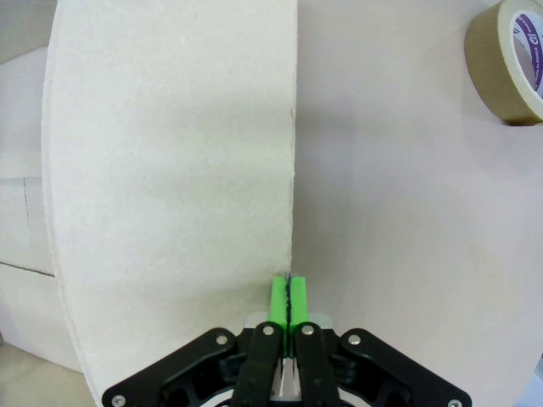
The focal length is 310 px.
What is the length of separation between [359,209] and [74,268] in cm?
19.1

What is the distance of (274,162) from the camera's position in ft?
0.422

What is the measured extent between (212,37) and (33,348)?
0.388 m

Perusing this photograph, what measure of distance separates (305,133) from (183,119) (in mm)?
112

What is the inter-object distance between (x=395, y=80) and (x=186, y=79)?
161mm

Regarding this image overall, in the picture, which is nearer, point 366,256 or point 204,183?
point 204,183

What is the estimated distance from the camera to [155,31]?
10.7cm

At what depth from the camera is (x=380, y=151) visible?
8.32 inches

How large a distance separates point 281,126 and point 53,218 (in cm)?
11.9

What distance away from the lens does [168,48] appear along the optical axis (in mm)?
110

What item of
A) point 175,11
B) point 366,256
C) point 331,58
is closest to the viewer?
point 175,11

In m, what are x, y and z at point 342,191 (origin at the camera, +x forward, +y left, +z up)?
(0.218, -0.052, 0.015)

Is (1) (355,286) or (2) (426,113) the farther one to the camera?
(1) (355,286)

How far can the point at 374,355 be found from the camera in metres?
0.087

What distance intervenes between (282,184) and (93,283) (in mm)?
103

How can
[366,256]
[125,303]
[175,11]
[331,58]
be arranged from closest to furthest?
[175,11], [125,303], [331,58], [366,256]

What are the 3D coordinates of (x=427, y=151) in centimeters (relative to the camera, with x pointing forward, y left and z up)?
(21.0, -12.0, 4.6)

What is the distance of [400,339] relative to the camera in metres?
0.241

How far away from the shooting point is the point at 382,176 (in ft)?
0.706

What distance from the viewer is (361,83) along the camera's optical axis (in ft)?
0.663

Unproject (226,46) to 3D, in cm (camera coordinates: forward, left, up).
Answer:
(11.3, 1.9, 6.9)

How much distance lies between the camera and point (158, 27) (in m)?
0.106

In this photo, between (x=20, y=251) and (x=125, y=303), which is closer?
(x=125, y=303)
